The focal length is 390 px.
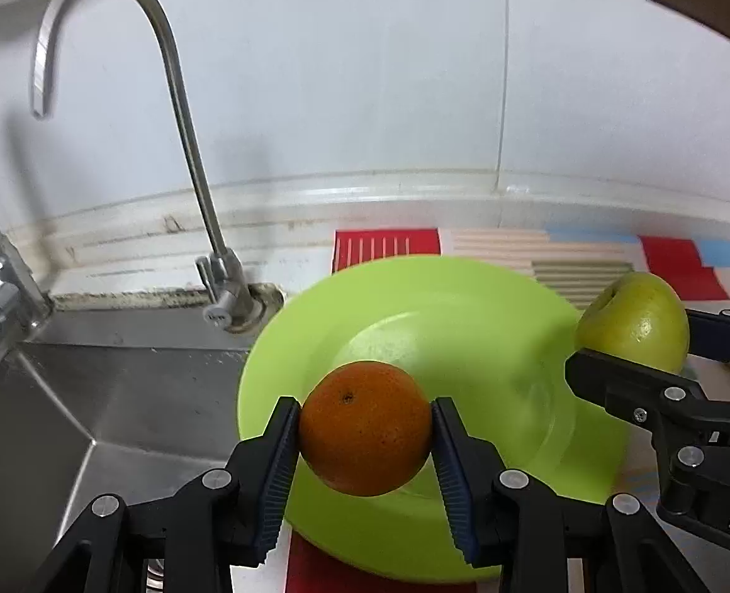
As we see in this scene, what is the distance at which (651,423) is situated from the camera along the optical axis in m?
0.08

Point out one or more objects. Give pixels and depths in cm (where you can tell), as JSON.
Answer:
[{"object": "steel sink", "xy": [23, 422]}, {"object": "faucet", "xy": [176, 88], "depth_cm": 18.4}]

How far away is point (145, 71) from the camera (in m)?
0.25

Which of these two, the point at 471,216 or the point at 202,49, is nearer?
the point at 202,49

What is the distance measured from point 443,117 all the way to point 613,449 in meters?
0.27

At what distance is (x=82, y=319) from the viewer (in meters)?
0.32

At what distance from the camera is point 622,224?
0.32m

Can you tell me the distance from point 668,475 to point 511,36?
30.3cm

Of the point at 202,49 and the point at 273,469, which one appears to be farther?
the point at 202,49

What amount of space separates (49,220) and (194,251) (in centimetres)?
22.5

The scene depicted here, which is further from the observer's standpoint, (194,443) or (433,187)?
(433,187)

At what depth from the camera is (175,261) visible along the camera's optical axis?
1.147ft

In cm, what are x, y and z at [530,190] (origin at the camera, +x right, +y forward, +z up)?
(15.1, 32.1, 9.7)

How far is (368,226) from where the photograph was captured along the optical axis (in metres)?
0.34

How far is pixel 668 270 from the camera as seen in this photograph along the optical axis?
0.935ft

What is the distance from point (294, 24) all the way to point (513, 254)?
258 millimetres

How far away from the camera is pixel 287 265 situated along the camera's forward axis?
0.33 metres

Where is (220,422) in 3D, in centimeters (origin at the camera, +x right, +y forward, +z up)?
(-9.7, 23.7, -8.4)
